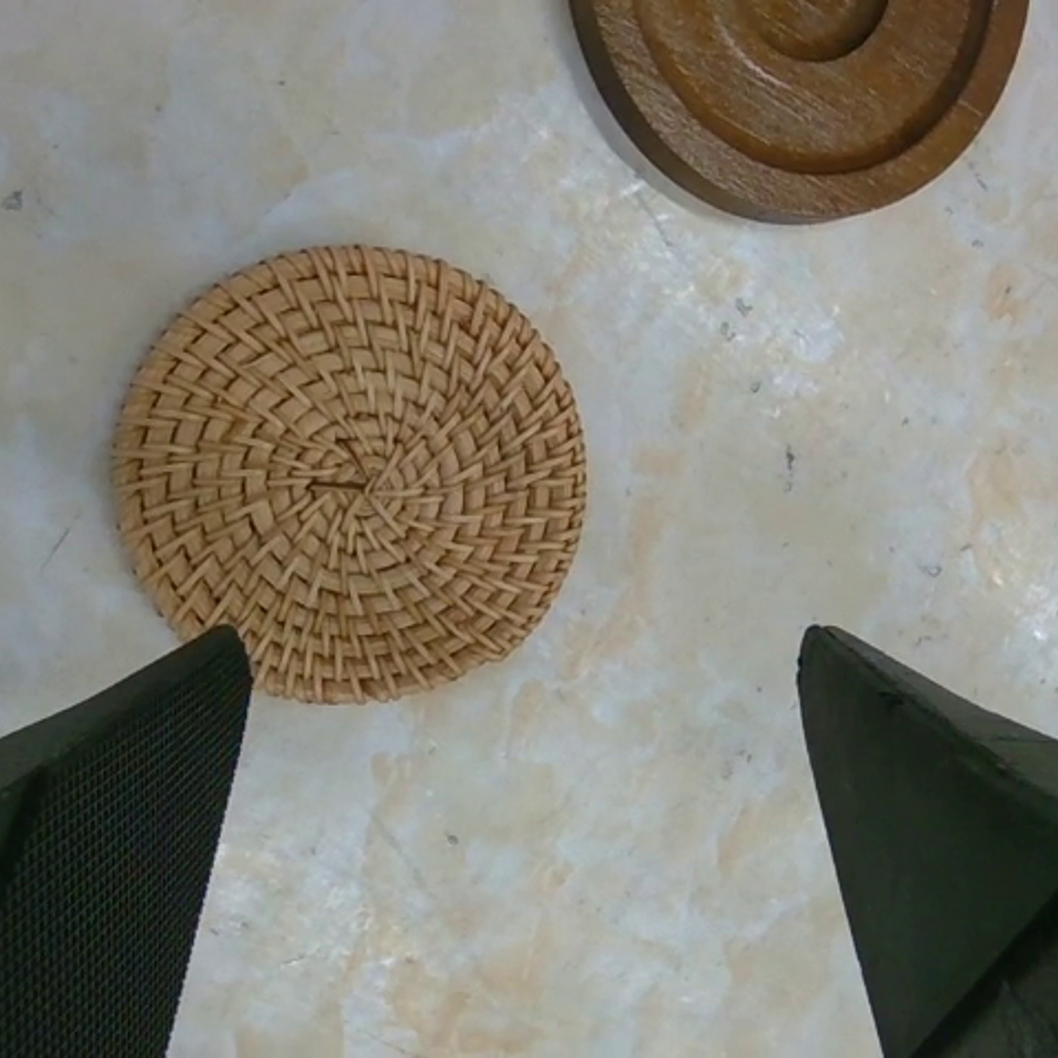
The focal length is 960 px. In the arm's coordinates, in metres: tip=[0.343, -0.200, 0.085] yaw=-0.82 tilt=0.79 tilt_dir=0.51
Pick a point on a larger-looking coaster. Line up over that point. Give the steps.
Larger-looking coaster: pixel (347, 450)
Where the gripper would land: (457, 587)
Error right in the picture ≈ -0.024 m
Error up in the picture ≈ 0.030 m
Picture right, in the arm's axes = (cos(yaw), sin(yaw)) = (cos(-0.82), sin(-0.82)) = (0.682, -0.731)
Picture up, in the arm's axes = (-sin(yaw), cos(yaw)) = (0.731, 0.682)
Move = error right * picture right + error up * picture up = -0.024 * (0.682, -0.731) + 0.030 * (0.731, 0.682) = (0.006, 0.038) m
New position = tip + move = (0.343, -0.200) + (0.006, 0.038) = (0.349, -0.162) m
Length of the move = sqrt(0.006^2 + 0.038^2) = 0.038 m
Lined up already (within 0.02 m)? 0.038 >= 0.02, so no
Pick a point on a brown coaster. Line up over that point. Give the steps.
Brown coaster: pixel (801, 104)
Where the gripper would land: (457, 587)
Error right in the picture ≈ 0.078 m
Error up in the picture ≈ 0.107 m
Picture right, in the arm's axes = (cos(yaw), sin(yaw)) = (cos(-0.82), sin(-0.82)) = (0.682, -0.731)
Picture up, in the arm's axes = (-sin(yaw), cos(yaw)) = (0.731, 0.682)
Move = error right * picture right + error up * picture up = 0.078 * (0.682, -0.731) + 0.107 * (0.731, 0.682) = (0.131, 0.016) m
New position = tip + move = (0.343, -0.200) + (0.131, 0.016) = (0.474, -0.184) m
Length of the move = sqrt(0.131^2 + 0.016^2) = 0.132 m
Lined up already (within 0.02 m)? 0.132 >= 0.02, so no
